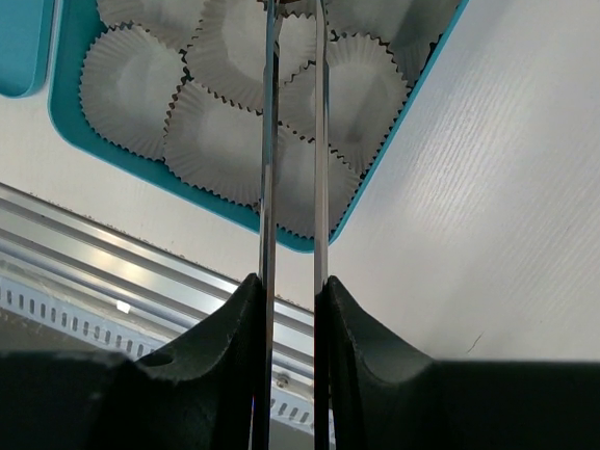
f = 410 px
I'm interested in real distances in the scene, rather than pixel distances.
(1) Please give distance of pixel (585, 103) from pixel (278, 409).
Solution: about 13.4 inches
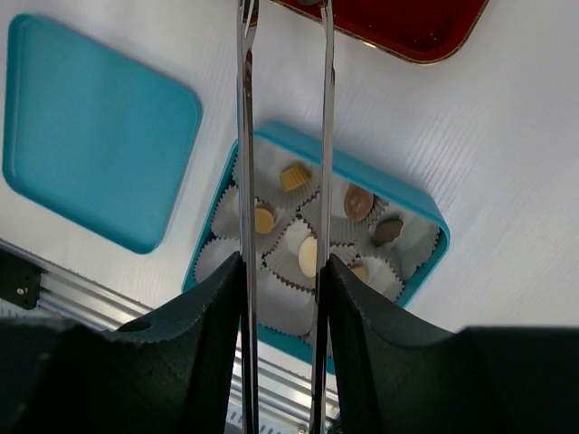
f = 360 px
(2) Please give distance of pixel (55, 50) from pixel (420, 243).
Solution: about 14.6 inches
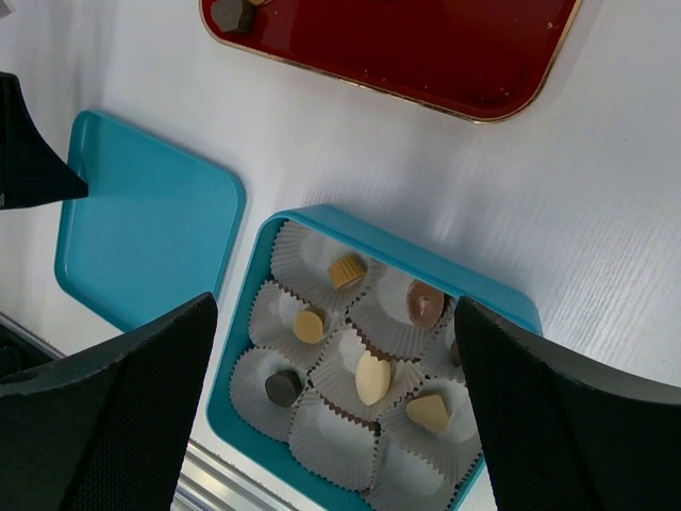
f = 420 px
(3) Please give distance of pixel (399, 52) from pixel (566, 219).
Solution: about 5.8 inches
